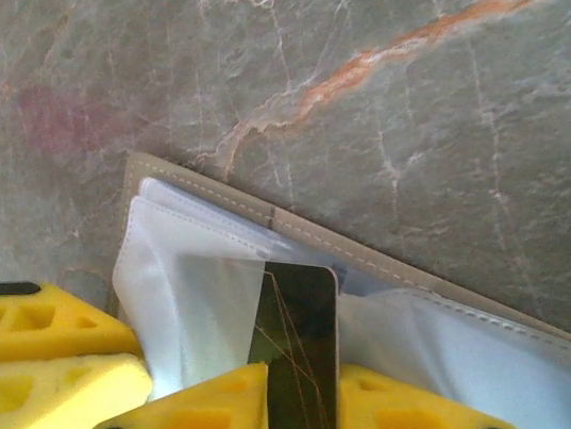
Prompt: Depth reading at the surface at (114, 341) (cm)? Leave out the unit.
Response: 11.7

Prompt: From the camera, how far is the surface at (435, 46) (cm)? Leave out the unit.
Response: 8.1

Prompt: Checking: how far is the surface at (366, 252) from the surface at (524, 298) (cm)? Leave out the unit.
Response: 3.2

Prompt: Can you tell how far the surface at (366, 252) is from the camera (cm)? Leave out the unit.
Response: 9.2

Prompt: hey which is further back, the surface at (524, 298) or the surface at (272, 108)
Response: surface at (272, 108)

